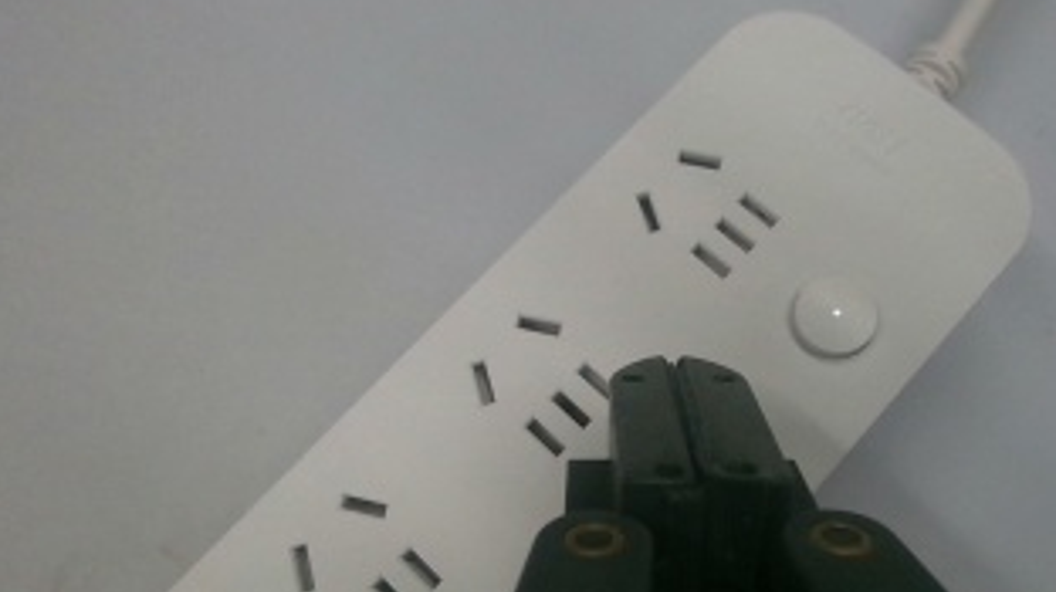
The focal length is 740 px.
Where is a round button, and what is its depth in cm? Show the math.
Position in the image: (834, 312)
Edges: (793, 317), (874, 317)
Size in pixels = 874 - 793 = 81 px
Real size ~ 1.4 cm
Distance = focal length * real size / size in pixels = 740 * 1.4 / 81 = 12.8 cm
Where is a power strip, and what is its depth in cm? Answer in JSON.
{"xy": [790, 228], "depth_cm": 13.0}
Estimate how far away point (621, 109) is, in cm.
17.1
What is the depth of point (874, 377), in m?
0.12
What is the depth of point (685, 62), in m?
0.17
